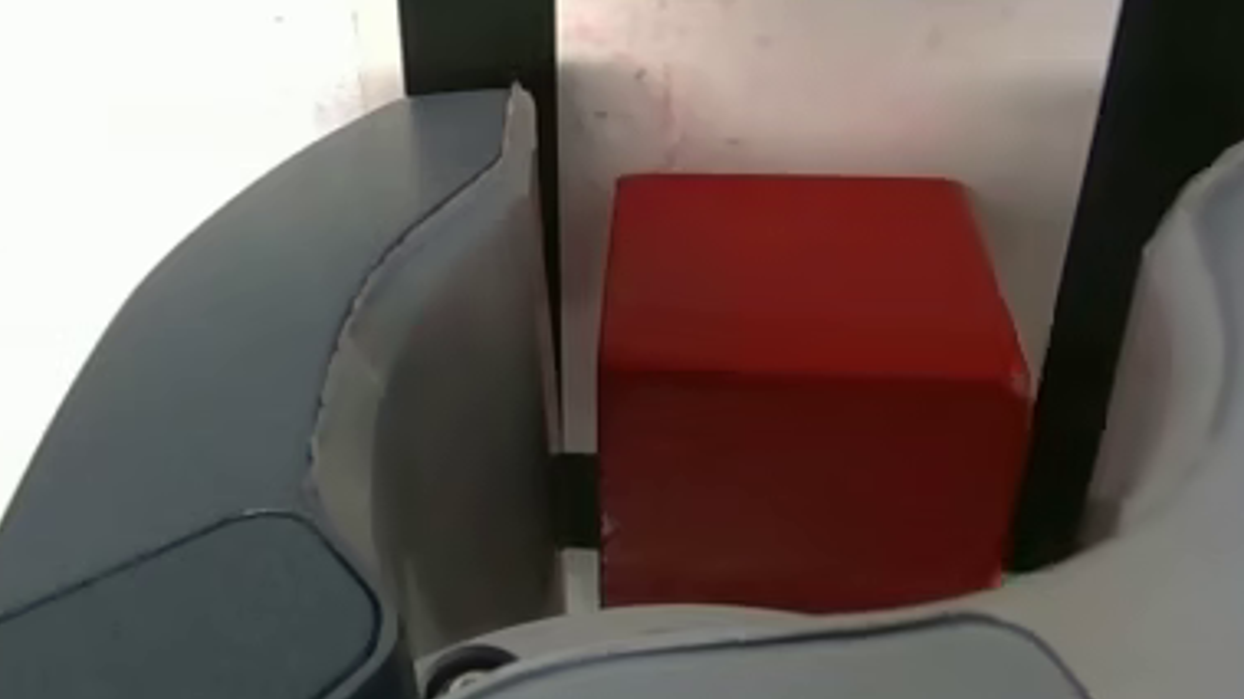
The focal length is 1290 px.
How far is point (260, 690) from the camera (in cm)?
6.6
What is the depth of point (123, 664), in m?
0.07
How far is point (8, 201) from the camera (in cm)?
16.8
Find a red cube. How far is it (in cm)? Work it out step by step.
Location: (815, 385)
Opposite edges: (598, 391), (1028, 397)
Size in the image = sqrt((1028 - 598)^2 + (397 - 391)^2) = 430 px
Real size: about 4.0 cm
Depth = focal length * real size / size in the image = 1290 * 4.0 / 430 = 12.0 cm
